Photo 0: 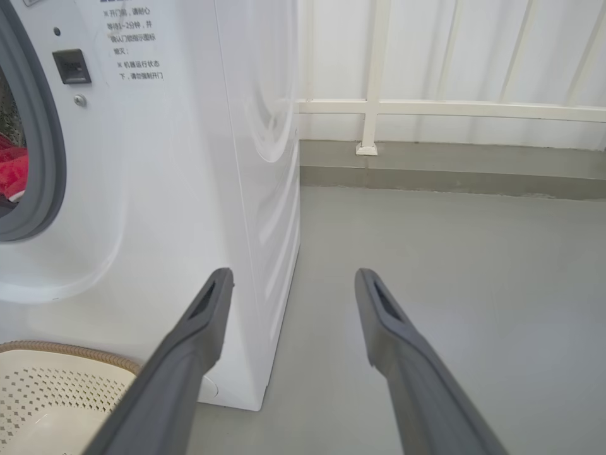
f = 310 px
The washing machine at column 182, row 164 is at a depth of 22.4 cm.
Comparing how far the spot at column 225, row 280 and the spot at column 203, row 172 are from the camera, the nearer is the spot at column 225, row 280.
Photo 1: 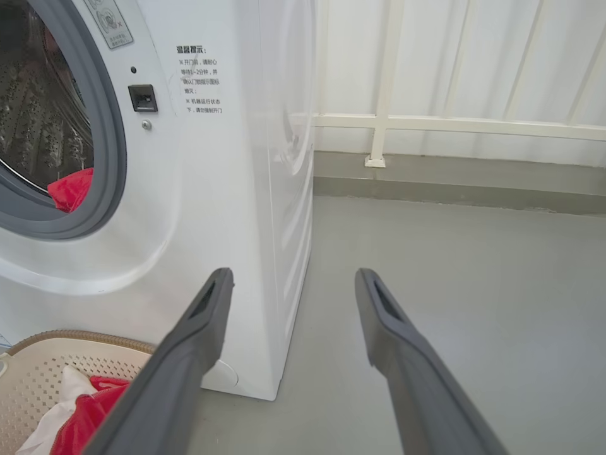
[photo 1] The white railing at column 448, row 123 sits 113.2 cm from the camera.
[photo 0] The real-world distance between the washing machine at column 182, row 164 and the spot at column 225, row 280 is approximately 15.6 cm.
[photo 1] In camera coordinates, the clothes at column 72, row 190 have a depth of 37.3 cm.
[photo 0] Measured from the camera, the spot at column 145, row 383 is 6.1 cm away.
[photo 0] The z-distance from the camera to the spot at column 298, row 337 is 58.6 cm.
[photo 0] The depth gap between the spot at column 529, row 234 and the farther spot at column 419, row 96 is 26.9 cm.
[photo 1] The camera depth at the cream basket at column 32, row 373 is 44.0 cm.
